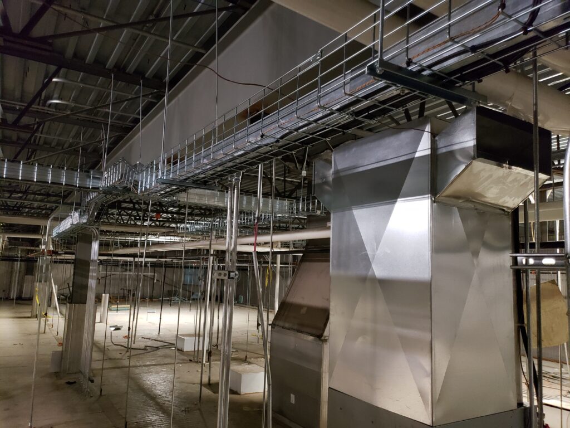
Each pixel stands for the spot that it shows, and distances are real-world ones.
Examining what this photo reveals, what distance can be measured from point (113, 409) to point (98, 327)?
754cm

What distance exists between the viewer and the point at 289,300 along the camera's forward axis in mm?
5125

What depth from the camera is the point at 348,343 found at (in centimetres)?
222

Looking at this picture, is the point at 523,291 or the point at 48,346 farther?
the point at 48,346

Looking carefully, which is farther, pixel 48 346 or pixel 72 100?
pixel 48 346

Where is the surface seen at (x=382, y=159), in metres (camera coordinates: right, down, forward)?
(0.55, -0.31, 2.16)

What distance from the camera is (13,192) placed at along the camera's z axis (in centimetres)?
955

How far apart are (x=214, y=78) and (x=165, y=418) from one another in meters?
4.17

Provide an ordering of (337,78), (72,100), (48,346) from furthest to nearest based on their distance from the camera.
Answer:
(48,346) → (72,100) → (337,78)

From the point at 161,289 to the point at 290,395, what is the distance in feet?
67.1

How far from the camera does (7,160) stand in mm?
4551

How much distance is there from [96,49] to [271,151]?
2.69m

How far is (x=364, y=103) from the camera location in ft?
5.64

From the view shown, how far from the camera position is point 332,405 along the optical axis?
2.28m

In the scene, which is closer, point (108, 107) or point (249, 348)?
point (108, 107)

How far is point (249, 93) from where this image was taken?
9.84ft

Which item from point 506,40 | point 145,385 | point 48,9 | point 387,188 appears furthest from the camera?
point 145,385

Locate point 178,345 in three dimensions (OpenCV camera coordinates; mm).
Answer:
(-2475, 3043, 8797)

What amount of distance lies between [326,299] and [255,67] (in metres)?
2.80

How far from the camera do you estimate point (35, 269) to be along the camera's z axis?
20469 millimetres

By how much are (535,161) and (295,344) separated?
11.5ft

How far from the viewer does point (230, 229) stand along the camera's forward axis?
2674 millimetres

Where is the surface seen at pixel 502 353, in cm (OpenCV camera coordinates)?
(117, 75, 204)
